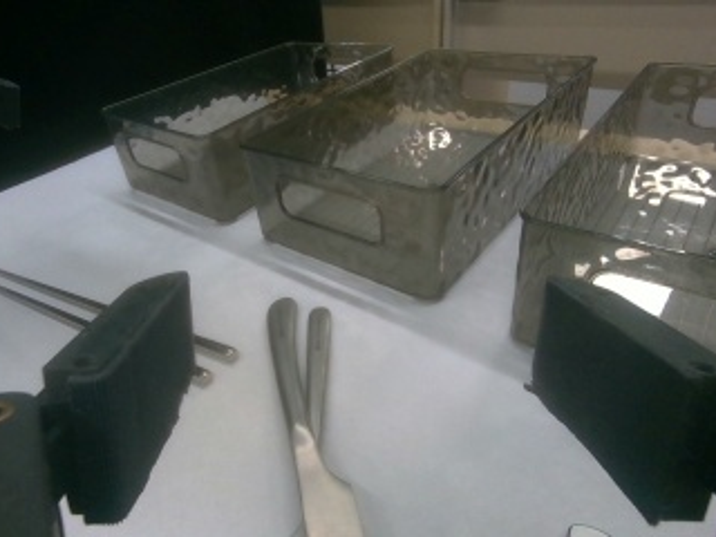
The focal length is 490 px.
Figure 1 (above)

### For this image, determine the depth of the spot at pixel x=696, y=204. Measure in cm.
36.0 cm

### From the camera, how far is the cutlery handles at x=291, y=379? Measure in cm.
24.6 cm

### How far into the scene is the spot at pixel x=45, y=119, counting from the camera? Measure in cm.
56.2 cm

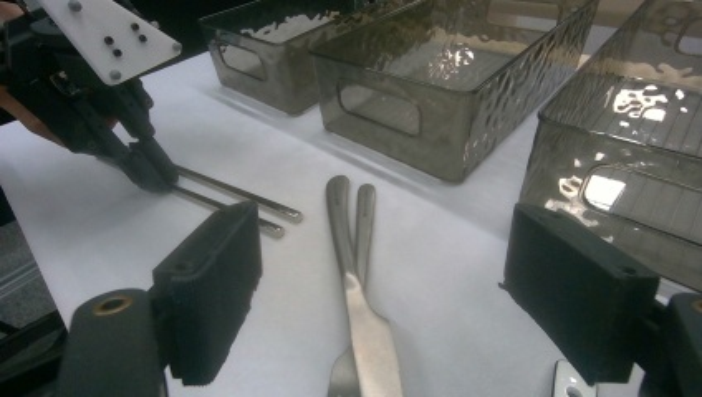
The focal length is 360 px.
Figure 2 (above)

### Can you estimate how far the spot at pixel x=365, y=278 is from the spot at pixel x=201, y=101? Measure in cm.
32.4 cm

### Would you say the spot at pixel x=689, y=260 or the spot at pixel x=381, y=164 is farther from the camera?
the spot at pixel x=381, y=164

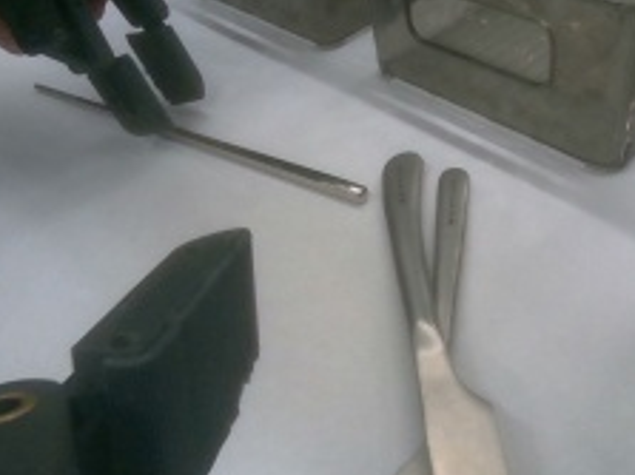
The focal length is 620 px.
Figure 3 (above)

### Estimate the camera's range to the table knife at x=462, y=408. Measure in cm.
17.6 cm

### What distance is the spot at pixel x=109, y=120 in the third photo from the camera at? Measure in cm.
35.6 cm

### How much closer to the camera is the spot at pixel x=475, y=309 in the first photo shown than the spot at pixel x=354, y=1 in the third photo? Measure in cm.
7.2 cm

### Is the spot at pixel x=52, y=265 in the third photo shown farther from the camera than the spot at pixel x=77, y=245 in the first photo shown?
nope

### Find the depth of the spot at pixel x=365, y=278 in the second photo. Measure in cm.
21.7 cm

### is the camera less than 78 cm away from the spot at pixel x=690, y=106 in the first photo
yep

